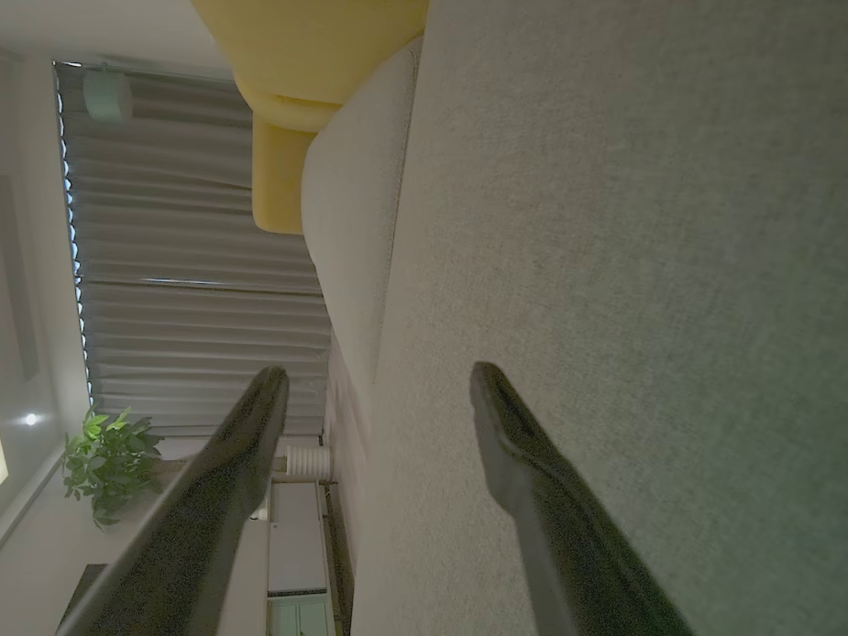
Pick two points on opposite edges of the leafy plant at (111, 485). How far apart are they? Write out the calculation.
Actual span ~ 77.6 cm
Edge pixels: (111, 417), (111, 524)
Span in pixels = 524 - 417 = 107 px
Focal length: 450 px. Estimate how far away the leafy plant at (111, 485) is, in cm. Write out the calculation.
Distance from the camera = focal length * actual span / span in pixels = 450 * 77.6 / 107 = 326.4 cm
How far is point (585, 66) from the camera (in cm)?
15.6
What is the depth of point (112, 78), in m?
2.682
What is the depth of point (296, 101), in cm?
153.8
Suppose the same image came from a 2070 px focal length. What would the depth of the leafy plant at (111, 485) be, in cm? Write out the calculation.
Distance from the camera = focal length * actual span / span in pixels = 2070 * 77.6 / 107 = 1501.2 cm
